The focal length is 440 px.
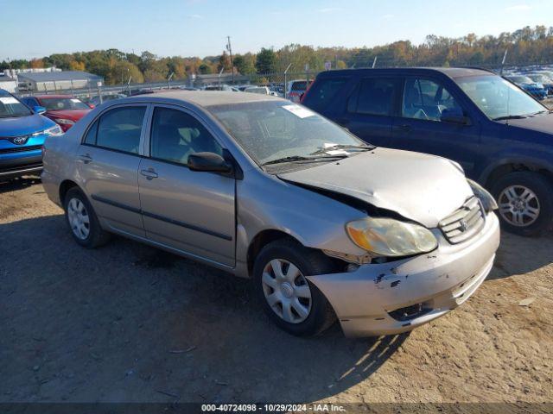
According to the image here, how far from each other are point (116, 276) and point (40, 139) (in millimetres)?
4631

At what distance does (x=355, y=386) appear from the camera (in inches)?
105

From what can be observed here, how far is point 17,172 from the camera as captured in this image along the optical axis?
7270 millimetres

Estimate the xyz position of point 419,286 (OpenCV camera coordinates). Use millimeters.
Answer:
(861, 481, 2676)

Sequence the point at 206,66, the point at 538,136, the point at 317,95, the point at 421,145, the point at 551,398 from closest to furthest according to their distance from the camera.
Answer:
1. the point at 551,398
2. the point at 538,136
3. the point at 421,145
4. the point at 317,95
5. the point at 206,66

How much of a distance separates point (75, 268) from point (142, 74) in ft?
238

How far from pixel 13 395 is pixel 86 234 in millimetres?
2387

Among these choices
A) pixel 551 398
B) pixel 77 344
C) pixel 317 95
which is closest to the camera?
pixel 551 398

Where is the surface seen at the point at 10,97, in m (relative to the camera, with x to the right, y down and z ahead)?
(-5.22, -2.15, 8.74)

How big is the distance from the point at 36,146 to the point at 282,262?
623 centimetres

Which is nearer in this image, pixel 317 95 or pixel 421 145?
pixel 421 145

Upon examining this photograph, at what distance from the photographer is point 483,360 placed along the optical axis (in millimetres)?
2893

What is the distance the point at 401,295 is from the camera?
2652 mm

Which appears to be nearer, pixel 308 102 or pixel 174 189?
pixel 174 189

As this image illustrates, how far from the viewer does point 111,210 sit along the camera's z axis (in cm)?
441

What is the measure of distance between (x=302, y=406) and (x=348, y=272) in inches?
32.2

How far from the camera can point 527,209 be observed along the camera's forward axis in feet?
16.3

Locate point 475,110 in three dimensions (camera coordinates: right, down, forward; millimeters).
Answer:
(2371, -1147, 5293)

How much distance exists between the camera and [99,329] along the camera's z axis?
334cm

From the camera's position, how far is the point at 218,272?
13.9ft

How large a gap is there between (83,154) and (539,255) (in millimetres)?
4794

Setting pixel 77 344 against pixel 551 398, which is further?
pixel 77 344

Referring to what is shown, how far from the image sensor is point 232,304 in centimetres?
364
